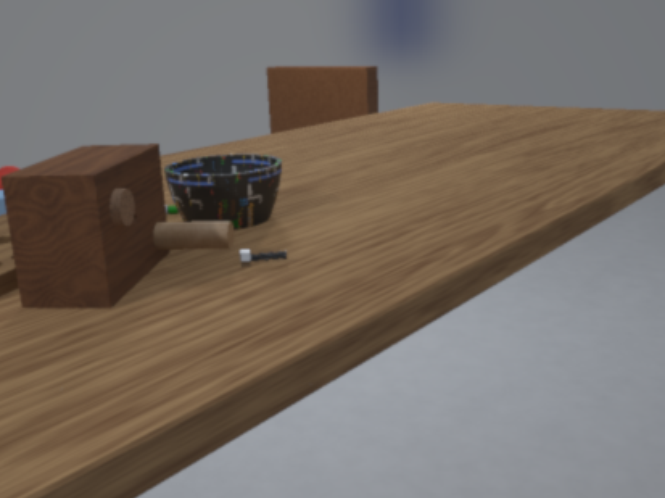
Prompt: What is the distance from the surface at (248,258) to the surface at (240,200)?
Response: 11.2 cm.

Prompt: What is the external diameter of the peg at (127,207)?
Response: 2.7 cm.

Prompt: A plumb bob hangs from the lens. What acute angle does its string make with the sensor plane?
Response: 17 deg.

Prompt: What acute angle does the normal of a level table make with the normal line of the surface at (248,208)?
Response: 71 deg.

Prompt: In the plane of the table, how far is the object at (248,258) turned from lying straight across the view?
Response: 9 deg.

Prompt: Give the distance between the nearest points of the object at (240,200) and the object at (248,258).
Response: 9.8 cm.

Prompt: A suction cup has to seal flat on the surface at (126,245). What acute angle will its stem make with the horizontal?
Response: 0 deg.

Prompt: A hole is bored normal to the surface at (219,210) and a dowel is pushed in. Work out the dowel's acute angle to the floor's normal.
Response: 72 deg.

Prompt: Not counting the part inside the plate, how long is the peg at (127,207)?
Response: 0.8 cm.

